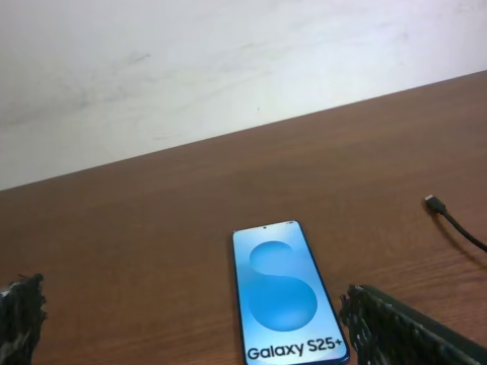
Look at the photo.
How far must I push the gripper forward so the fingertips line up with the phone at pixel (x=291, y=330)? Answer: 10.6cm
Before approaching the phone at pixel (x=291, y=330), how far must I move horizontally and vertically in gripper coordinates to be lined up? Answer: Right 7.1cm, then down 14.0cm
